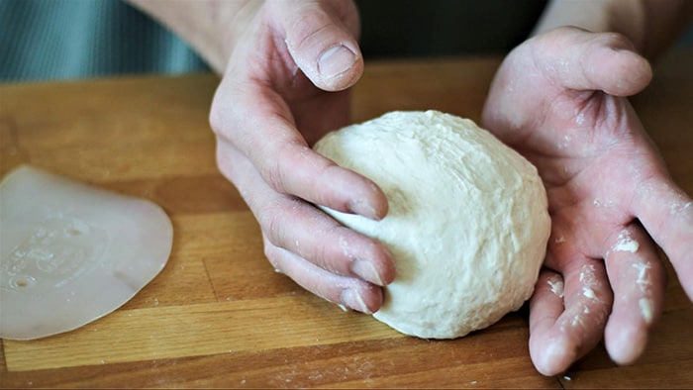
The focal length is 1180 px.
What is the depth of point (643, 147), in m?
0.69
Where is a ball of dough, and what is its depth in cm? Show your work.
Position in the image: (446, 220)
Edge pixels: (391, 113), (498, 319)
Size in pixels = sqrt((498 - 391)^2 + (319 - 113)^2) = 232 px
Real size ≈ 13.0 cm
Distance = focal length * real size / size in pixels = 1180 * 13.0 / 232 = 66.1 cm
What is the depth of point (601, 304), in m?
0.64
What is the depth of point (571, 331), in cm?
62.6
